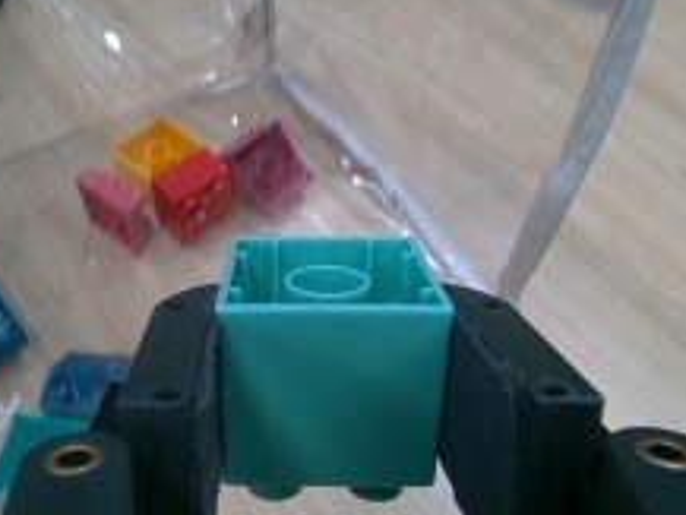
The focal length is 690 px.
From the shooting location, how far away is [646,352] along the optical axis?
306 millimetres

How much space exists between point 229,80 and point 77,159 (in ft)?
0.316

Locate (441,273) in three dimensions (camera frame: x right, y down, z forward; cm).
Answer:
(4.3, 0.8, 31.7)

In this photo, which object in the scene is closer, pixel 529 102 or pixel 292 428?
pixel 292 428

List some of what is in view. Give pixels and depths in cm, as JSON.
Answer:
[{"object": "teal brick", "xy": [327, 364], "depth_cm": 9.3}]

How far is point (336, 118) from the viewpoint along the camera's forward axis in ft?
1.190

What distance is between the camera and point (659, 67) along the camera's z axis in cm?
41.9

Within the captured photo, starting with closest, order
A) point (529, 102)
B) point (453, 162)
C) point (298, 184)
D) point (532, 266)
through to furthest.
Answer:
point (532, 266)
point (298, 184)
point (453, 162)
point (529, 102)

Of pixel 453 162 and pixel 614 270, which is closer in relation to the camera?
pixel 614 270

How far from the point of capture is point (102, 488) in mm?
62

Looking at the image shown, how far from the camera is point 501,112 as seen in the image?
15.11 inches

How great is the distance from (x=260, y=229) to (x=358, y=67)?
4.58 inches

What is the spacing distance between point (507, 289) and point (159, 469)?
0.757ft

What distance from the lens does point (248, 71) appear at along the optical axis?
37.5cm

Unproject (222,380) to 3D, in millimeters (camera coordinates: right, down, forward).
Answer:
(-17, 17, 93)

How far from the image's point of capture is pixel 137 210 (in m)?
0.295

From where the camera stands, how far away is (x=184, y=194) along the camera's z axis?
293 mm

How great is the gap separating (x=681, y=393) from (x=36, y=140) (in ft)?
1.061
